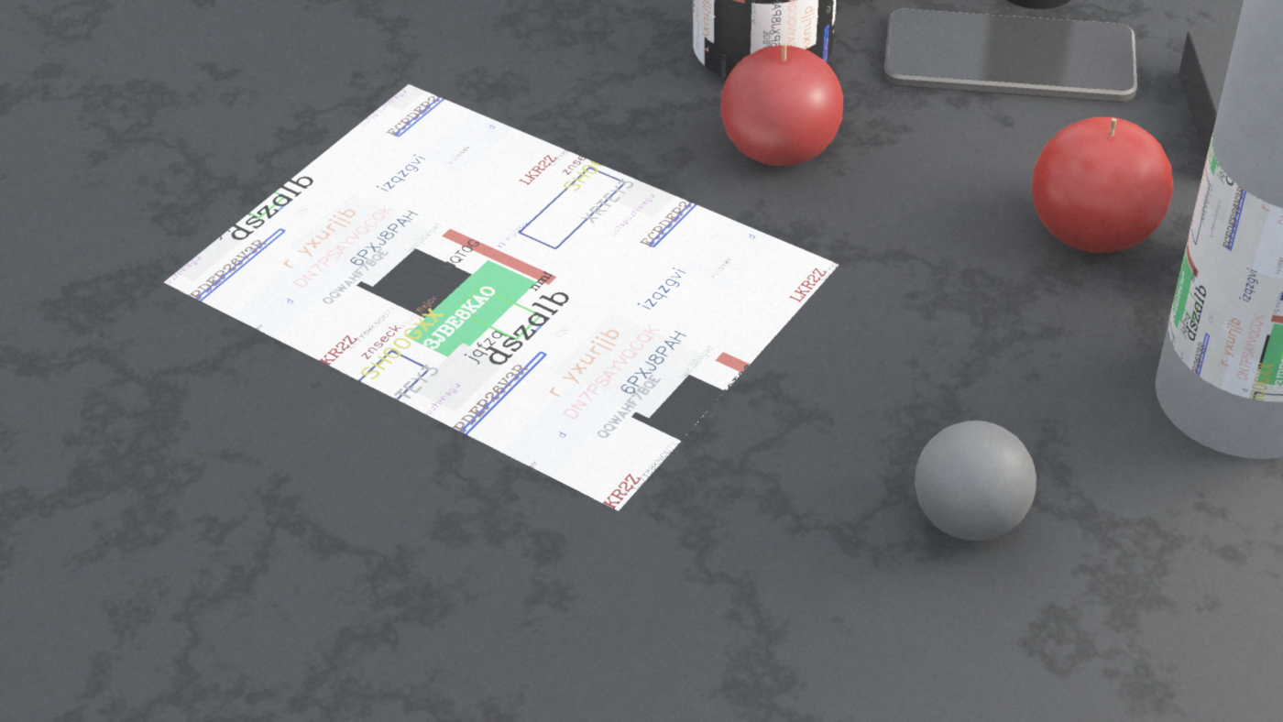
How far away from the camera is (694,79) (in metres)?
1.201

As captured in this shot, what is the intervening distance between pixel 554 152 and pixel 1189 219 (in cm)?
35.8

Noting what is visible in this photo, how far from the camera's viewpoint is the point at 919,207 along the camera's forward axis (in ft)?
3.653

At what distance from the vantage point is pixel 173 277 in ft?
3.549

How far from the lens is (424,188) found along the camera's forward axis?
1.132 m

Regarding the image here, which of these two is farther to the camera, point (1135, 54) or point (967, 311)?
point (1135, 54)

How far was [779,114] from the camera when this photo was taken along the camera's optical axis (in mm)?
1097

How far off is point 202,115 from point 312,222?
0.125 meters

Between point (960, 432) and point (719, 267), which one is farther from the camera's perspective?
point (719, 267)

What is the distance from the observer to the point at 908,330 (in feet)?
3.424

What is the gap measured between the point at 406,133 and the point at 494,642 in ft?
1.239

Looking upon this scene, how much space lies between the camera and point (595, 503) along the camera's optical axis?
0.962 metres

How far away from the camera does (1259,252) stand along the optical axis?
89.2cm

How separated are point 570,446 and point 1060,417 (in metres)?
0.245

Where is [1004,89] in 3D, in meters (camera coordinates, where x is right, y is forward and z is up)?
(0.215, 1.182, 0.160)

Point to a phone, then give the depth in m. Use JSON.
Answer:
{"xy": [1011, 55], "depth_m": 1.199}

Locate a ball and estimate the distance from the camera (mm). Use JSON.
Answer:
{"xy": [975, 480], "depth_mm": 903}

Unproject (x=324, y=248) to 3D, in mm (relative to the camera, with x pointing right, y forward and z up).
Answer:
(-173, 1096, 61)

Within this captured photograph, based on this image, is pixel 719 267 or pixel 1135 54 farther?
pixel 1135 54
